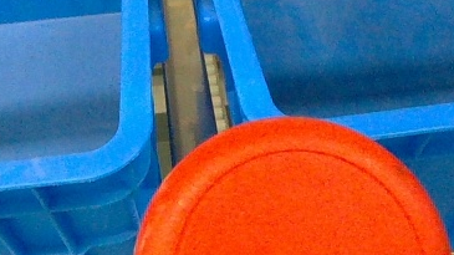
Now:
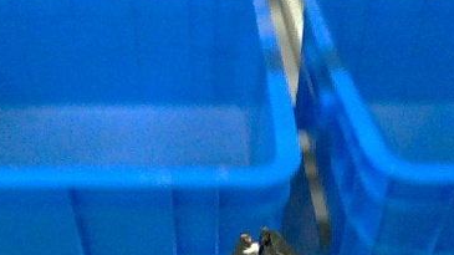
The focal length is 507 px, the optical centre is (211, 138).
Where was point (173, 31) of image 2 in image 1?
out of view
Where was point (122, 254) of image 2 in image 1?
out of view
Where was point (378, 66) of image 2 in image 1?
out of view
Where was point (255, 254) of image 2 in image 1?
on the gripper
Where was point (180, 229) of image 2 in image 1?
[10, 229]
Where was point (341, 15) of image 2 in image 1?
out of view
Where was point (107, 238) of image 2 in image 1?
out of view
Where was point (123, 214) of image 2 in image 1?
out of view
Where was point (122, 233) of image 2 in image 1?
out of view
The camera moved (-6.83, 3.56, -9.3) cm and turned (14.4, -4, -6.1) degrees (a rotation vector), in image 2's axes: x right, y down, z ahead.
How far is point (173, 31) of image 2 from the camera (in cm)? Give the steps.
In image 1: out of view, so can't triangulate
Estimated depth ≈ 56.9 cm
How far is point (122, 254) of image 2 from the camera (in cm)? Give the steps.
In image 1: out of view, so can't triangulate
Estimated depth ≈ 34.2 cm
